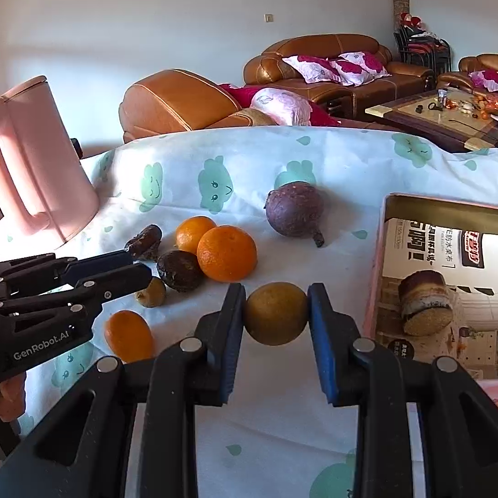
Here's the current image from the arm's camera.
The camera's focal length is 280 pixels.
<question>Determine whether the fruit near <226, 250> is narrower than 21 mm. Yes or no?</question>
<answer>no</answer>
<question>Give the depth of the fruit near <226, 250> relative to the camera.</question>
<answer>20.4 cm</answer>
